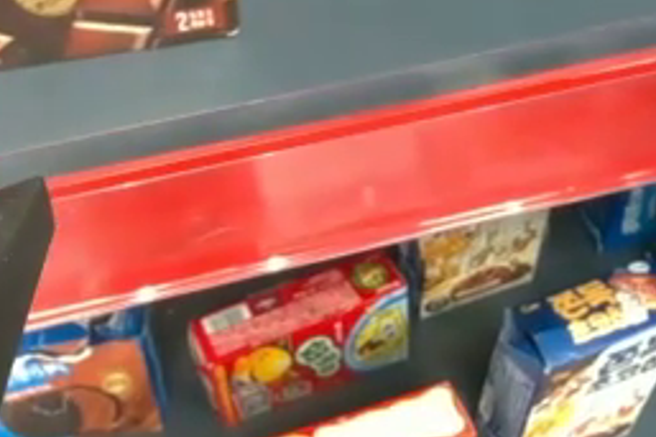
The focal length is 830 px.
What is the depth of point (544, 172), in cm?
27.3
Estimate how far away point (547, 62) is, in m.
0.267
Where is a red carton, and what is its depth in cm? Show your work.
Pixel: (317, 330)
Edges: (203, 375), (406, 297)
Span in the image = sqrt((406 - 203)^2 + (375 - 297)^2) = 217 px
True span: about 15.7 cm
Depth = focal length * true span / span in the image = 830 * 15.7 / 217 = 60.1 cm
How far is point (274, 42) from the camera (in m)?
0.269
